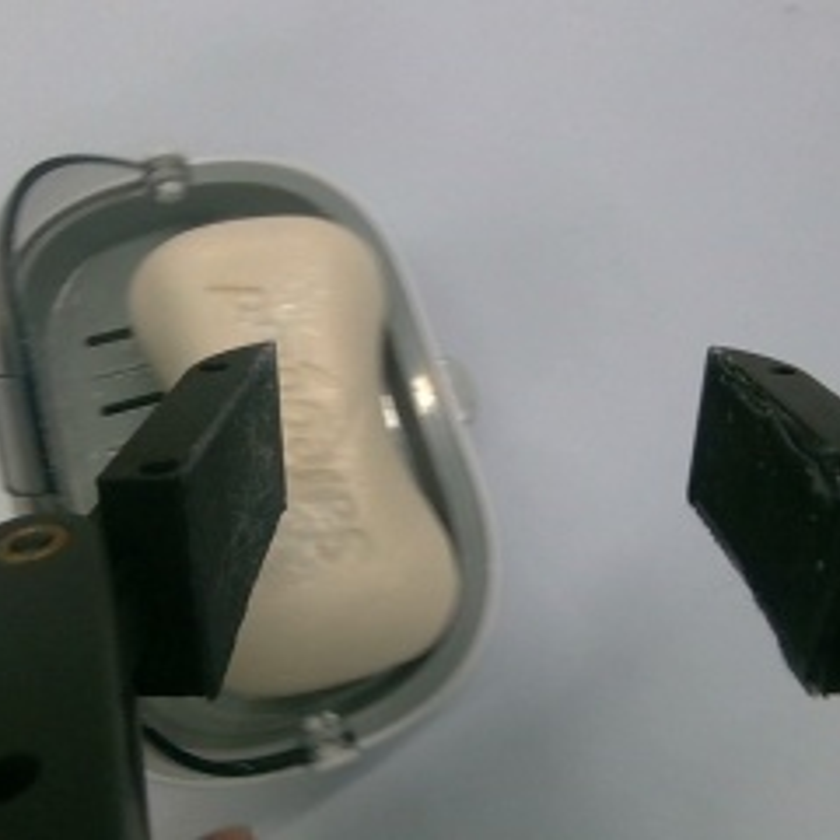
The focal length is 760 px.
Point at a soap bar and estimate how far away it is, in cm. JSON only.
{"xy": [246, 281], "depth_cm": 14.7}
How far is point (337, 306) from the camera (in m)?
0.150
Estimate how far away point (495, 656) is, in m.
0.182
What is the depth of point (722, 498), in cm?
10.3
